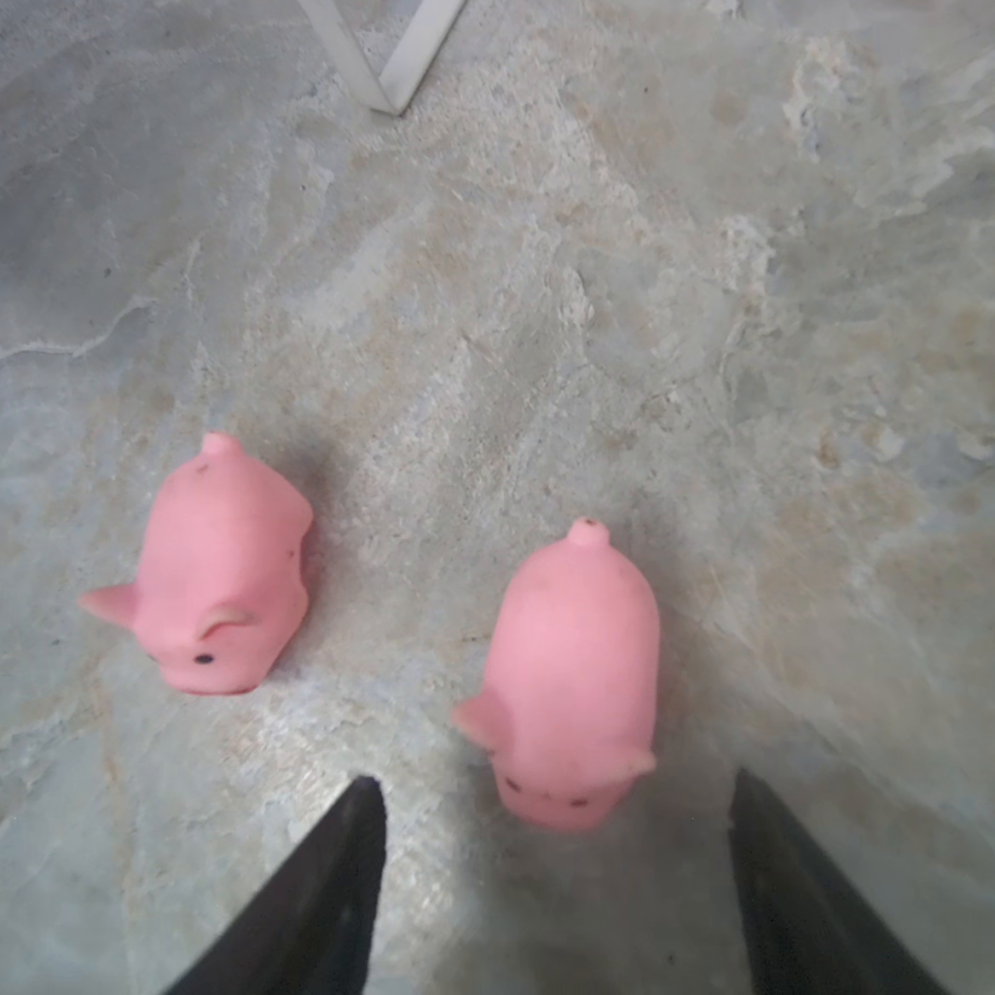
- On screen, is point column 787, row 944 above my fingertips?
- No.
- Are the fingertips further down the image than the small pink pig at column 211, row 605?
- Yes.
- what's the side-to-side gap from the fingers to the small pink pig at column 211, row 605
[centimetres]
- 6.3 cm to the left, more or less.
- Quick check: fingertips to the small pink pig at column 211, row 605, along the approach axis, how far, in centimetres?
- Approx. 2.5 cm.
